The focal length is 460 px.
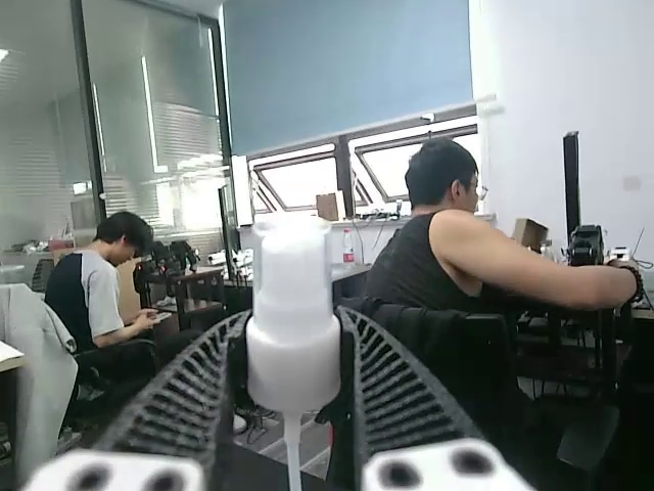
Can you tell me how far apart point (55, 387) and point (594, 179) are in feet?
7.076

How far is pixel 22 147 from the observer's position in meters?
2.712

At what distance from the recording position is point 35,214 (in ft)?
8.921

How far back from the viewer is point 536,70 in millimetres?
2070

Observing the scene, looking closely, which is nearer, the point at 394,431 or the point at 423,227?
the point at 394,431

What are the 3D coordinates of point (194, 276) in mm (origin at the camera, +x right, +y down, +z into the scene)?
(-593, 170, 2173)

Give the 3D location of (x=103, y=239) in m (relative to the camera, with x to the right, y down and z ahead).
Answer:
(-0.918, -0.002, 1.966)

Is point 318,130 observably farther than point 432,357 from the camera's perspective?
Yes

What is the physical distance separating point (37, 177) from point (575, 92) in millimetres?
2871

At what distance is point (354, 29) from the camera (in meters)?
2.613

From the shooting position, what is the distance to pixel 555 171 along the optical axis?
2072mm

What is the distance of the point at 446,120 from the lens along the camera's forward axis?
235.5cm

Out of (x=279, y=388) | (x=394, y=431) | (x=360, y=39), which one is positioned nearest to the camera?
(x=394, y=431)

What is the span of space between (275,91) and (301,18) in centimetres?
45.9

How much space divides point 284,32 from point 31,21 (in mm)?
1504

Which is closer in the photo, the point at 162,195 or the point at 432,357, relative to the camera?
the point at 432,357

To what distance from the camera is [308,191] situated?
2978 millimetres

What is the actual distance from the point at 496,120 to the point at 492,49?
325mm

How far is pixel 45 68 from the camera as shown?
279.4 centimetres

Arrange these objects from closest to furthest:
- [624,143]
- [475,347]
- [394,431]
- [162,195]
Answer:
[394,431], [475,347], [624,143], [162,195]

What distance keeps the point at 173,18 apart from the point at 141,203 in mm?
1315

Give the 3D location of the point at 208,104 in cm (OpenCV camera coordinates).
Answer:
(-81.6, -98.5, 338.1)

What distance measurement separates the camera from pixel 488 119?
2225 millimetres
